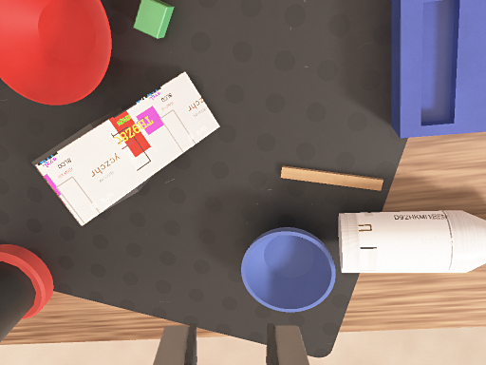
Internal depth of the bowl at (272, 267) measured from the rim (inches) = 1.2
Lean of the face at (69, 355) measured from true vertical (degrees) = 0
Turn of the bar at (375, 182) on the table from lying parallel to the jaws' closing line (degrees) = 4
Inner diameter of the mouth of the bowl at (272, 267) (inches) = 3.2
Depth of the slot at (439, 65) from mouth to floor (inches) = 0.5
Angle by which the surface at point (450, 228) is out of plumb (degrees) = 38
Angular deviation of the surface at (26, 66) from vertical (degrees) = 39
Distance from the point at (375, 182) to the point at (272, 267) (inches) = 5.3
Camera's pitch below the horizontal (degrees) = 67
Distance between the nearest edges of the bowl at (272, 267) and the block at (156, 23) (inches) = 7.8
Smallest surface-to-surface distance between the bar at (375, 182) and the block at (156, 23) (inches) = 6.2
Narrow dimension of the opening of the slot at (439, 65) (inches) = 1.0
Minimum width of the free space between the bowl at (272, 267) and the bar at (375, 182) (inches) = 1.8
